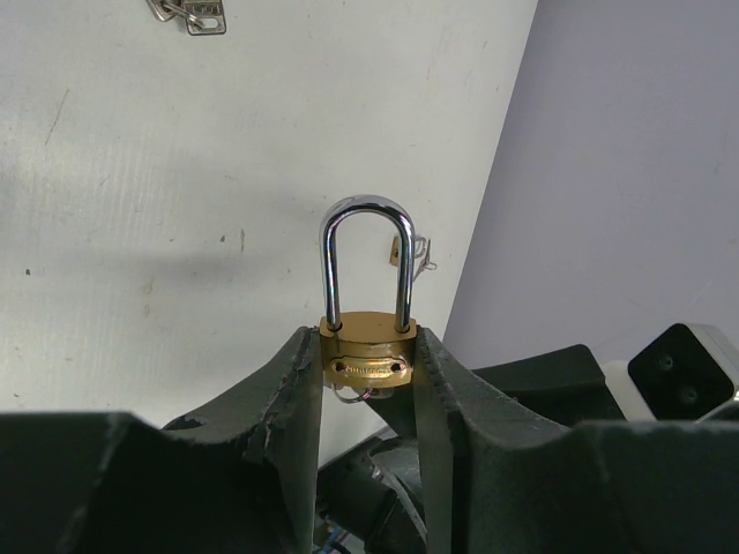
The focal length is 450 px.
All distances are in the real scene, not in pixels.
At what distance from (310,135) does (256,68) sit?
0.063 metres

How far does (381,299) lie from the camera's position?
0.486 m

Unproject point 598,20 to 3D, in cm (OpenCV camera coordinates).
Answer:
(33.8, -38.7, 66.1)

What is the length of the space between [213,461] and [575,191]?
727mm

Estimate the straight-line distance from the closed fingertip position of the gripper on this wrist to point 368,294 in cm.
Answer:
30.9

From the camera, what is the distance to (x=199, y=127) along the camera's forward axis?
0.769 feet

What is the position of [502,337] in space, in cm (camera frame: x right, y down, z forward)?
(21.4, 9.0, 72.9)

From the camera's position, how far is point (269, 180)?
29.0cm

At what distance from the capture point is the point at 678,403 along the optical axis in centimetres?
21.0

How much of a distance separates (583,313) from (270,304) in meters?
0.525

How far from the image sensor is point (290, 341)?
0.411ft

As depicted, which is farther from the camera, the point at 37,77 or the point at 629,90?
the point at 629,90

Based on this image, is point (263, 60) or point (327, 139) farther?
point (327, 139)

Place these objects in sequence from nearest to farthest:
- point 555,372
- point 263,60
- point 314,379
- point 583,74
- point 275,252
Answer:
point 314,379 < point 555,372 < point 263,60 < point 275,252 < point 583,74

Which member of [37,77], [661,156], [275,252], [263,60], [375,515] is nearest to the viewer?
[37,77]

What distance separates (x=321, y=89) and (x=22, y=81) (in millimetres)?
181

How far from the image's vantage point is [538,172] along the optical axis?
27.57 inches

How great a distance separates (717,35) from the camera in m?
0.598

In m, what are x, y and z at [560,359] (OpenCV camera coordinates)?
(0.092, 0.038, 0.218)

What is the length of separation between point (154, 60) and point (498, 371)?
0.212 m

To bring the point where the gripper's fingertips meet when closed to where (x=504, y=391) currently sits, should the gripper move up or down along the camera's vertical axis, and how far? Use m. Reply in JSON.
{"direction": "down", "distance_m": 0.031}

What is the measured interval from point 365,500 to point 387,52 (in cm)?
43.5

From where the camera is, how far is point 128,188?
211mm

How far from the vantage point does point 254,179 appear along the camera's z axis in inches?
10.98

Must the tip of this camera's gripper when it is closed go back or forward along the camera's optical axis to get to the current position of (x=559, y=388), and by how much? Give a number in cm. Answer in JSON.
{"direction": "forward", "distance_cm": 5.7}

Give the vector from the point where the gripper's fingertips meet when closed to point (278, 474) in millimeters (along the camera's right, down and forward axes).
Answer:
(-13, 10, -85)

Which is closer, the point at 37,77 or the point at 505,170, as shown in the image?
the point at 37,77
